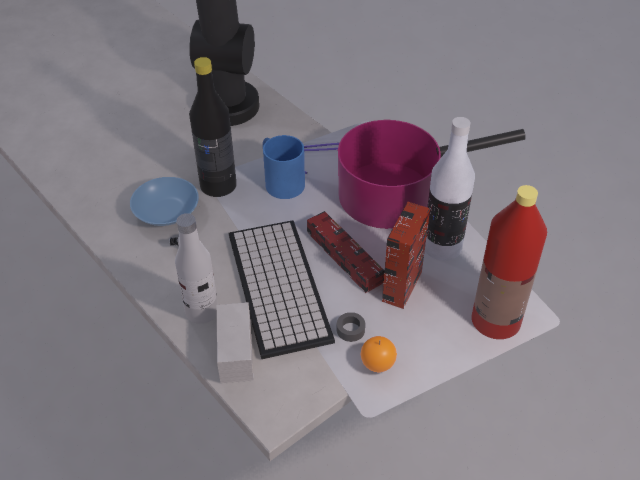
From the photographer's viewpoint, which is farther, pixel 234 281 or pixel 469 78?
pixel 469 78

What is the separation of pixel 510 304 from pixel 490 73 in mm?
2166

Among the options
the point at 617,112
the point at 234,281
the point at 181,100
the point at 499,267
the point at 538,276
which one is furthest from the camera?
the point at 617,112

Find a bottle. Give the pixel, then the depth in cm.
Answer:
(450, 196), 143.4 cm

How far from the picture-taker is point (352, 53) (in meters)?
3.443

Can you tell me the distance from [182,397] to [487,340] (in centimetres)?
113.2

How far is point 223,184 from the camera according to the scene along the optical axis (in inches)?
65.25

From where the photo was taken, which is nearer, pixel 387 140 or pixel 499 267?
pixel 499 267

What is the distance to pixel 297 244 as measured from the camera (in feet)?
5.140

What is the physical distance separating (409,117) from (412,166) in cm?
146.9

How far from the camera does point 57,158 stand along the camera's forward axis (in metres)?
1.763

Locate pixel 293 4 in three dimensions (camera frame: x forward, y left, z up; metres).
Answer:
(3.711, 0.120, 1.064)

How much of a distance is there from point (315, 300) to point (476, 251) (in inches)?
13.21

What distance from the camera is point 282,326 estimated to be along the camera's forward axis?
1.429m

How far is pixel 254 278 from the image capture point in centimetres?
150.5

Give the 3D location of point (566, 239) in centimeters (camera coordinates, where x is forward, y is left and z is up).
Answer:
(270.4, -81.2, 0.2)

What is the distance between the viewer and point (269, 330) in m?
1.427

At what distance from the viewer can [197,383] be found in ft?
7.635
